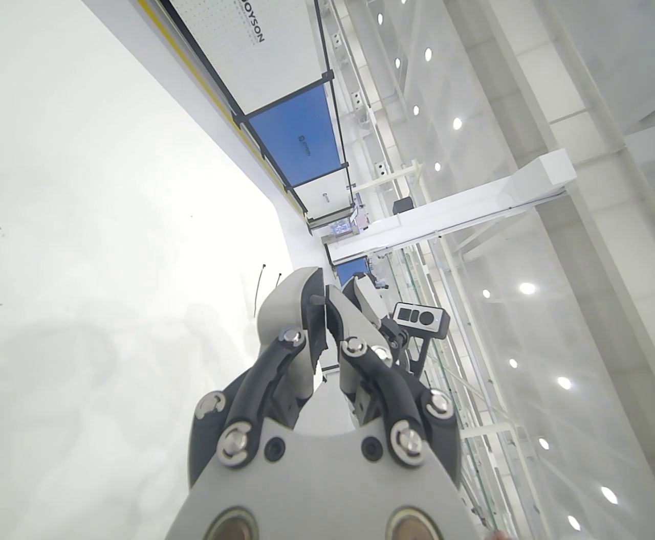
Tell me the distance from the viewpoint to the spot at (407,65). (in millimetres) 3828 millimetres
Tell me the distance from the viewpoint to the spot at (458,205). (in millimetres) 3024 millimetres
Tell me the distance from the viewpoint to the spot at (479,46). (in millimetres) 2933 millimetres
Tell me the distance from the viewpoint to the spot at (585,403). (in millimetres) 2745 millimetres
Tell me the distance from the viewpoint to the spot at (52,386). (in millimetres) 144 millimetres
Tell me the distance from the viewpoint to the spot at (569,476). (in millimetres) 3084 millimetres
